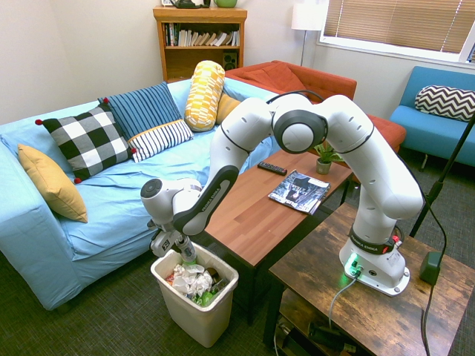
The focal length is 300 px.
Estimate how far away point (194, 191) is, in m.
0.854
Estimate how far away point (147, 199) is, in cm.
82.4
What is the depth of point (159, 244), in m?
0.926
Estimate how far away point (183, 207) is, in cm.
81.5
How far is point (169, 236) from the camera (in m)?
0.966
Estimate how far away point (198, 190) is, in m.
0.870
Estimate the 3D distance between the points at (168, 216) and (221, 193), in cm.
21.3
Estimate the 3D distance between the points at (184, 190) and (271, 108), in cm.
34.0
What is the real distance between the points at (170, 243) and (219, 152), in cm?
40.3
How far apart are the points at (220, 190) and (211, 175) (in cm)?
4.5
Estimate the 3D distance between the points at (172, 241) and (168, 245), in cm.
1.9
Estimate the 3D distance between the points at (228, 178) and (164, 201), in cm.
21.3
